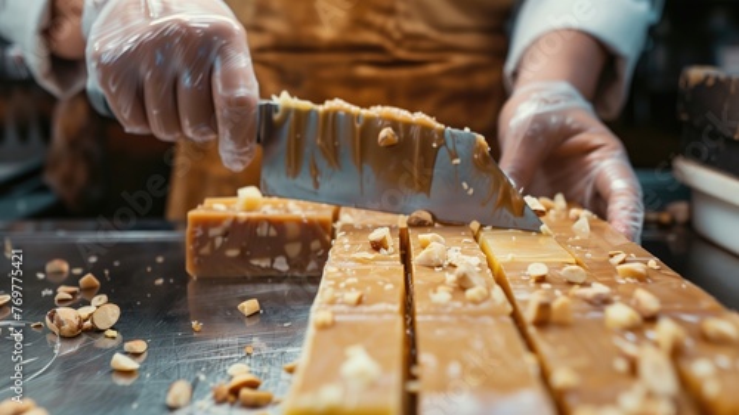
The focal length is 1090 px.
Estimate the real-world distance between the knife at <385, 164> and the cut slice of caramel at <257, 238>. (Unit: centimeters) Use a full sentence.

The 3D distance between the knife at <385, 164> and the cut slice of caramel at <257, 238> comes to 9.7 cm.

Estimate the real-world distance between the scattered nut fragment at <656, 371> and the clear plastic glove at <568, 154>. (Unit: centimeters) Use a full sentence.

The 3D distance between the scattered nut fragment at <656, 371> and the clear plastic glove at <568, 154> comes to 30.5 cm.

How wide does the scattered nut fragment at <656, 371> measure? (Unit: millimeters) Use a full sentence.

A grasp on the scattered nut fragment at <656, 371> requires a jaw opening of about 15 mm.

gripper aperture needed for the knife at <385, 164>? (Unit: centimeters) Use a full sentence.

The breadth of the knife at <385, 164> is about 6.3 cm.

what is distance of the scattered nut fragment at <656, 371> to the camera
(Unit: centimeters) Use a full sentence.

The distance from the camera to the scattered nut fragment at <656, 371> is 46.7 cm.

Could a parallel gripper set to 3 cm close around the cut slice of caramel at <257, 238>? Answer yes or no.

no

